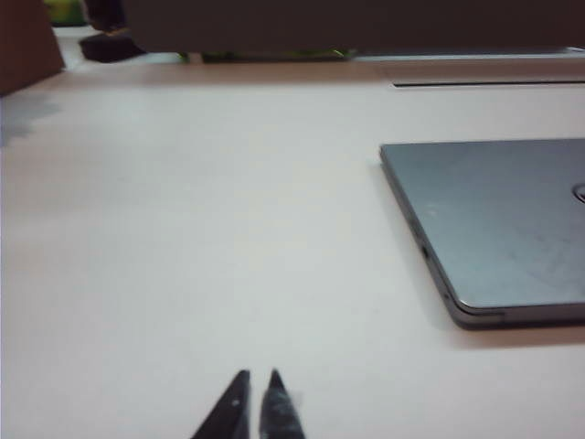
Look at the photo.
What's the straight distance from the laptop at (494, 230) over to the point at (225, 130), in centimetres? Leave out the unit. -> 32.9
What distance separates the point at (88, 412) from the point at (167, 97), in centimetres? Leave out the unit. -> 47.8
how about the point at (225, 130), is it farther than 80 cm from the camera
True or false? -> False
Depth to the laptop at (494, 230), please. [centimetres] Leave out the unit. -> 31.5
